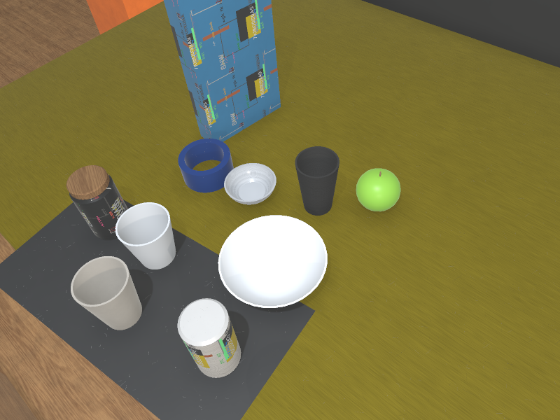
Measured in 3D, the distance from the bowl at (272, 261) to the cup at (317, 186) is 14.6 cm.
The depth at the cup at (317, 186) is 76.3 cm.
Of point (241, 265) and point (187, 398), the more distant from the viewpoint is point (241, 265).
The camera is separated from the bowl at (272, 261) by 77.9 cm.
